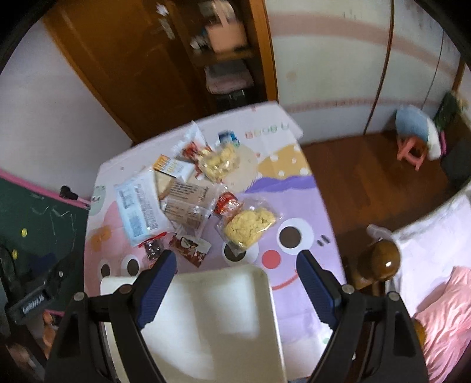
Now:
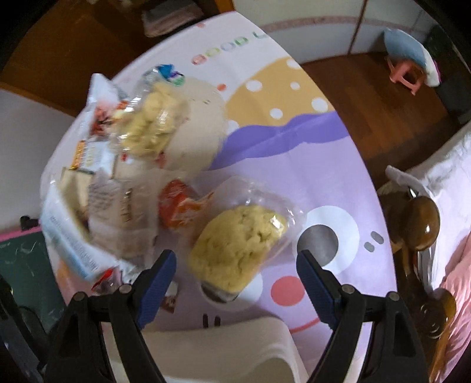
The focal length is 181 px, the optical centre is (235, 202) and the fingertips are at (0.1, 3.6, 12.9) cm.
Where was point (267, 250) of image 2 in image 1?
[264, 228]
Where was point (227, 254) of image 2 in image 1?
[246, 225]
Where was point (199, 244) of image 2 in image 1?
[233, 219]
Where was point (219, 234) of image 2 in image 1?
[244, 216]
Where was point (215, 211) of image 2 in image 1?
[243, 209]
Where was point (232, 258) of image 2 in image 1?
[247, 227]
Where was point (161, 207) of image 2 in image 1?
[219, 201]
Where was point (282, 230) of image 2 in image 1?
[272, 221]
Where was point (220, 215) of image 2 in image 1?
[245, 210]
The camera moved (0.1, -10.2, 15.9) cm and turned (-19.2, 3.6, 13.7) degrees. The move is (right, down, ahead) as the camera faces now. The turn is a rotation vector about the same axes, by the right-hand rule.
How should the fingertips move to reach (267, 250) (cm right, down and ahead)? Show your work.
Same point in image 1: (264, 228)
Lens distortion: small
Without the rotation = (264, 228) rotated by (19.2, -3.6, -13.7) degrees = (251, 161)
Shift in y = 161 - 250 = -89 px
Pixels from centre = 161 - 202 = -41 px
Depth = (focal length × move down - pixels from centre × move ahead) / shift = (181 × (-10.2) - (-41) × 15.9) / (-89) = (-1846.2 - (-651.9)) / (-89) = -1194.3 / (-89) = 13.4 cm
Right of the camera ≈ 2.5 cm
Down from the camera ≈ 3.7 cm
Offset = (right, down, depth) - fingertips = (2.5, 3.7, 13.4) - (0.1, 3.6, 12.9) = (2.4, 0.1, 0.5) cm
Would the fingertips close on that exact spot? maybe
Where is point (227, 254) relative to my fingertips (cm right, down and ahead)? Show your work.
Same point in image 1: (246, 225)
Lens distortion: small
Without the rotation = (246, 225) rotated by (19.2, -3.6, -13.7) degrees = (233, 162)
Shift in y = 162 - 254 = -92 px
Pixels from centre = 162 - 202 = -40 px
Depth = (focal length × move down - pixels from centre × move ahead) / shift = (181 × (-10.2) - (-40) × 15.9) / (-92) = (-1846.2 - (-636)) / (-92) = -1210.2 / (-92) = 13.2 cm
Right of the camera = (x - centre x) × depth / focal length = (227 - 235) × 13.2 / 181 = -0.6 cm
Down from the camera = (y - centre y) × depth / focal length = (254 - 202) × 13.2 / 181 = 3.8 cm
Offset = (right, down, depth) - fingertips = (-0.6, 3.8, 13.2) - (0.1, 3.6, 12.9) = (-0.7, 0.2, 0.3) cm
Would the fingertips close on that exact spot? yes
